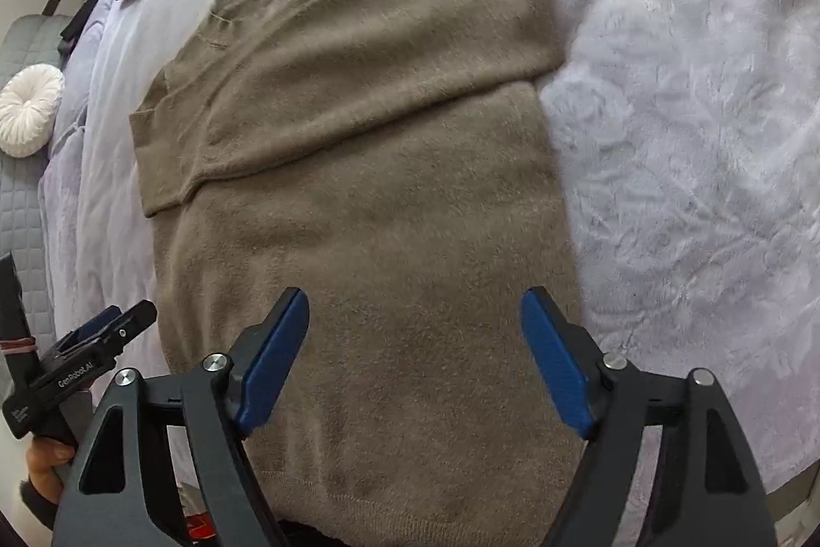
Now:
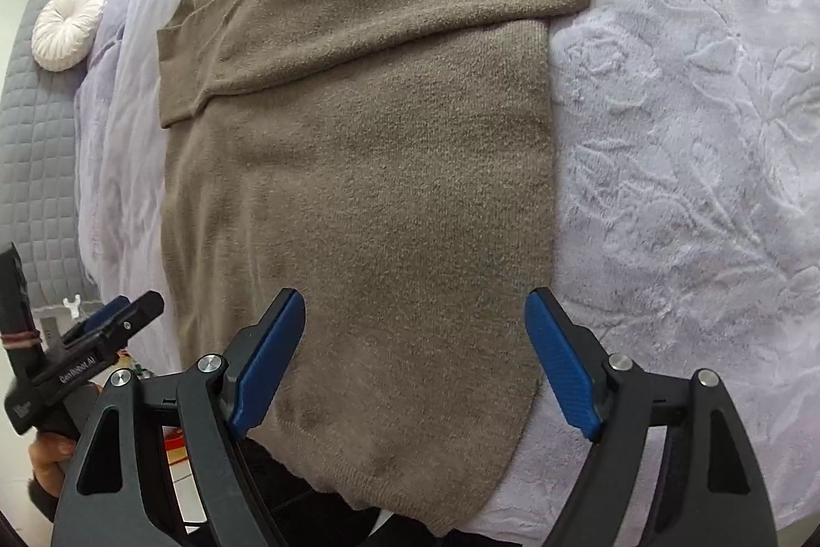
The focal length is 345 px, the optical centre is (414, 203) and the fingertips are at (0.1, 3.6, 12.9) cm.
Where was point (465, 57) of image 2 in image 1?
[469, 122]
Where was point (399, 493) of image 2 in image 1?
[477, 531]
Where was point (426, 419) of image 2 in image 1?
[489, 454]
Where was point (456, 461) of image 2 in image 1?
[529, 482]
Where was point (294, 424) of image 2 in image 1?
[347, 496]
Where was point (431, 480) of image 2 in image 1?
[508, 508]
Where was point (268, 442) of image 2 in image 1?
[318, 520]
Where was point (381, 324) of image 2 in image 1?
[428, 378]
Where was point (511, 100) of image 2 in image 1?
[518, 154]
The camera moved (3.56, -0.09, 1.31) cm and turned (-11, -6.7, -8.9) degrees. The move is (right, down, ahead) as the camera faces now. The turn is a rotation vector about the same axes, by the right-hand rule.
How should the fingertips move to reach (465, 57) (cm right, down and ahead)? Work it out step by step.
Match in image 1: (469, 122)
Lens distortion: small
Without the rotation = (469, 122) rotated by (11, 6.7, 8.9) degrees = (535, 59)
Disparity in x = 535 - 465 = 70 px
Pixels from centre = 535 - 414 = 121 px
Depth = (focal length × move right - pixels from centre × move ahead) / disparity = (345 × 3.56 - 121 × 1.31) / 70 = (1228.2 - 158.51) / 70 = 1069.69 / 70 = 15.3 cm
Right of the camera ≈ 2.5 cm
Down from the camera ≈ -7.0 cm
From the fingertips = (right, down, depth) - fingertips = (2.5, -7.0, 15.3) - (0.1, 3.6, 12.9) = (2.4, -10.6, 2.4) cm
Between the fingers? no
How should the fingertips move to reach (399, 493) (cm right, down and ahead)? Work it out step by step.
Match in image 1: (477, 531)
Lens distortion: too large to triangulate
Depth by eye ≈ 16.1 cm
Right of the camera ≈ -0.9 cm
Down from the camera ≈ 18.5 cm
From the fingertips = (right, down, depth) - fingertips = (-0.9, 18.5, 16.1) - (0.1, 3.6, 12.9) = (-1.0, 14.9, 3.2) cm
Between the fingers? no
